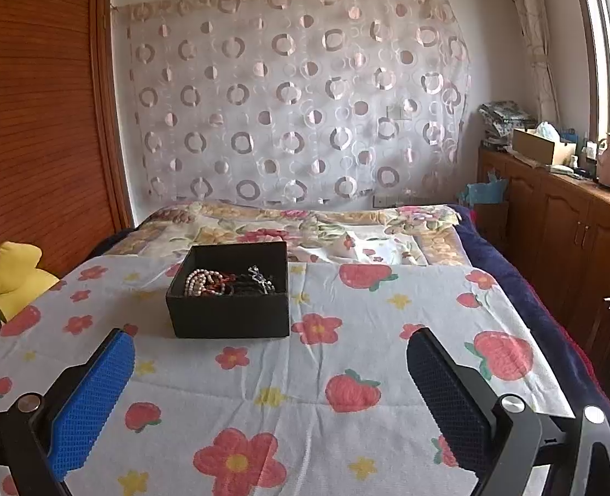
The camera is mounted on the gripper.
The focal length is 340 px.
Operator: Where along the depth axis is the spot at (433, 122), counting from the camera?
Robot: 1.96 m
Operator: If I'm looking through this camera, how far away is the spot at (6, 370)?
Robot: 0.26 m
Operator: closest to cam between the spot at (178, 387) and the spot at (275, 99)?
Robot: the spot at (178, 387)
